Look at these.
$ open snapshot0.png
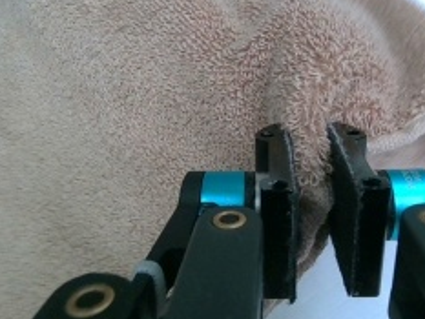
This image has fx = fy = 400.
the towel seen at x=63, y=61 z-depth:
19.5 centimetres
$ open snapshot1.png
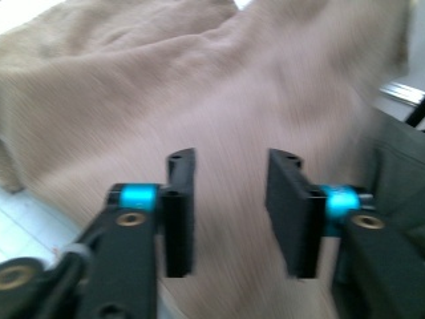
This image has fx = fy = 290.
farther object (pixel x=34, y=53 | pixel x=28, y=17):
pixel x=28, y=17
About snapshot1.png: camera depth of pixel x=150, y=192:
8.5 centimetres
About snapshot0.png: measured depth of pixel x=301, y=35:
13.6 centimetres
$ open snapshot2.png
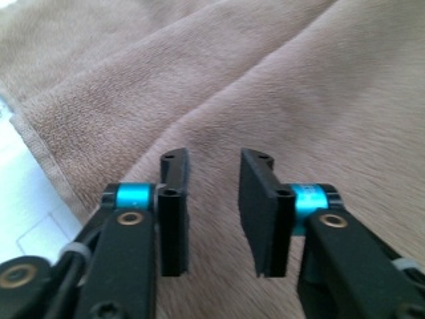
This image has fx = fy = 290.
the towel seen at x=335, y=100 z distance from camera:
18.8 centimetres
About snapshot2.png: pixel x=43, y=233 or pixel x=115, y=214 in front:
pixel x=115, y=214
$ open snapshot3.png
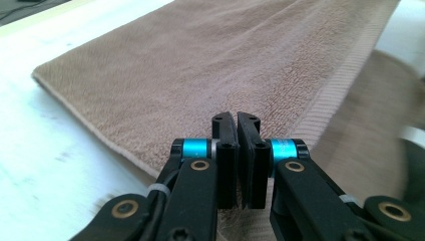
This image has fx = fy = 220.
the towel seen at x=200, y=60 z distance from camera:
27.3 centimetres
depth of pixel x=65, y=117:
24.2 centimetres
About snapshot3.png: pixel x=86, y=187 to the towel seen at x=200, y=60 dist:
18.4 centimetres
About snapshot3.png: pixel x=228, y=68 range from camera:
25.7 centimetres
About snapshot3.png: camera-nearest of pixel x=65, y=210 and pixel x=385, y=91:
pixel x=65, y=210
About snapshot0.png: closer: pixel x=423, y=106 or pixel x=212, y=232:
pixel x=212, y=232
